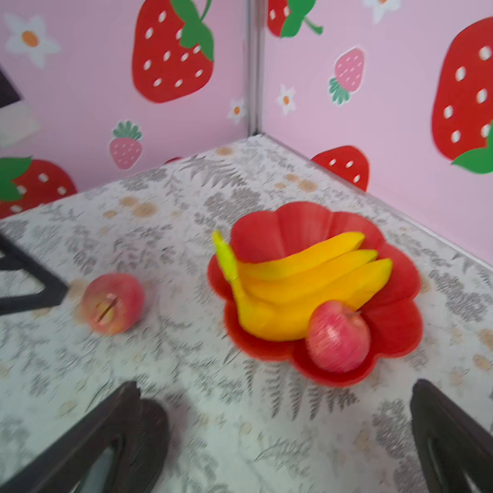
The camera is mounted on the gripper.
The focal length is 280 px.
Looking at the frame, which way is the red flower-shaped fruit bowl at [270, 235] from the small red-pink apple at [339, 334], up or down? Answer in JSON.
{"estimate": "up"}
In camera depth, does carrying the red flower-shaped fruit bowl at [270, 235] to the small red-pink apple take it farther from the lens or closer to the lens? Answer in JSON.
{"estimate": "closer"}
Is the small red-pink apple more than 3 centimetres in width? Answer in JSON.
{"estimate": true}
